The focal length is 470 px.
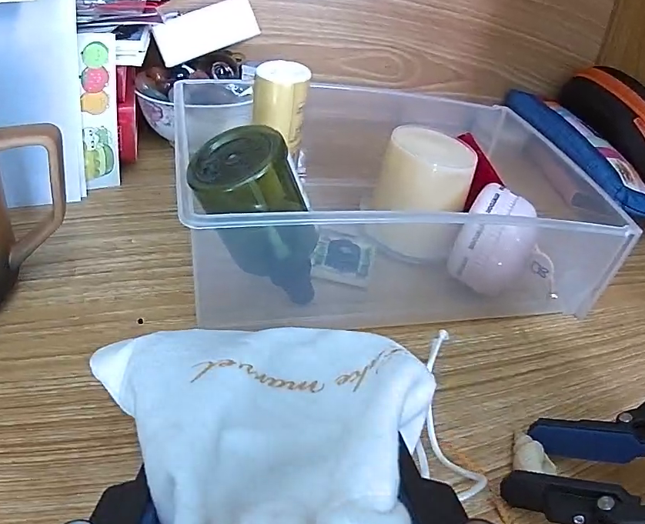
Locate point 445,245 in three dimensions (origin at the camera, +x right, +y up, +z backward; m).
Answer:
(0.055, 0.008, -0.208)

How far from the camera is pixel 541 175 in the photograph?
32.1 cm

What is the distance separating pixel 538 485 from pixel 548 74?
0.491 m

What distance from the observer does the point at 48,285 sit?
223 mm

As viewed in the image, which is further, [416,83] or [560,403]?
[416,83]

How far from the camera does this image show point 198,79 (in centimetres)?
30.7

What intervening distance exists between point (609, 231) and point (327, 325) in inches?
6.66

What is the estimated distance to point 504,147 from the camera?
0.360m

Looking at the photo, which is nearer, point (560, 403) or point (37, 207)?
point (560, 403)

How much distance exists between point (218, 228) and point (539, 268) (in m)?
0.175

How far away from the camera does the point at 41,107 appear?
0.243m

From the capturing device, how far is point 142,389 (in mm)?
105

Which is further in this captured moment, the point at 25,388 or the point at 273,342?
the point at 25,388

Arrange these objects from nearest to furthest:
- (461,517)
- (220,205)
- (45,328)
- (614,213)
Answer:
1. (461,517)
2. (220,205)
3. (45,328)
4. (614,213)

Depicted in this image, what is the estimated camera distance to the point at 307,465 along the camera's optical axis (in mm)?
88

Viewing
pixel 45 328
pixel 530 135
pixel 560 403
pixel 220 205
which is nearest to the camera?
pixel 220 205

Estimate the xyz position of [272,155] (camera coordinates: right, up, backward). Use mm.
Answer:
(-18, 40, -172)

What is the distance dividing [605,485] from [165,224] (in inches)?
10.63

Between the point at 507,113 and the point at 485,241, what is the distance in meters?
0.189

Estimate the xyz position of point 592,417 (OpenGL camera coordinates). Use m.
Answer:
(0.153, -0.081, -0.223)

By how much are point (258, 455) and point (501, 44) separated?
0.504 m

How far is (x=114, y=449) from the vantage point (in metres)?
0.163

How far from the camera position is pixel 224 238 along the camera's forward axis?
6.87 inches
